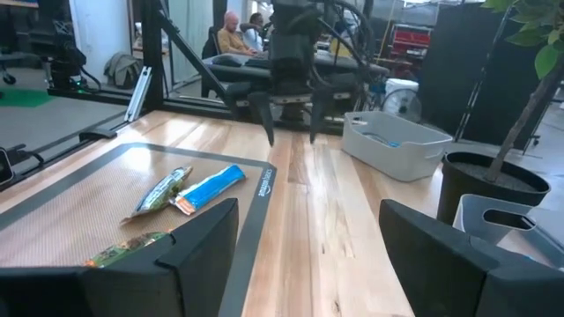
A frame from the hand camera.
Determine the distance from the point at <525, 173> to the point at <527, 71>. Answer in cm. Tell me briefly.
Somewhere around 377.0 centimeters.
What's the depth of the point at <525, 173> in this frame? Answer in cm. Answer in a sentence.
The depth is 38.0 centimeters.
What's the depth to the point at <346, 269>? Answer in cm. Tell me briefly.
32.1 centimeters from the camera.
Where along the depth axis is the point at <527, 71>, counting from the camera? Answer in cm. Tell me briefly.
Roughly 312.6 centimeters from the viewpoint.
Is it the point at <496, 225> or the point at <325, 299> that's closer to the camera? Answer in a sentence.
The point at <325, 299> is in front.
From this vantage point, how far off is the point at <403, 111>? Answer in cm. Tell me briefly.
Maybe 355.5 centimeters.
the depth at the point at <137, 98>? Answer in cm. Tell me briefly.
About 67.7 centimeters.
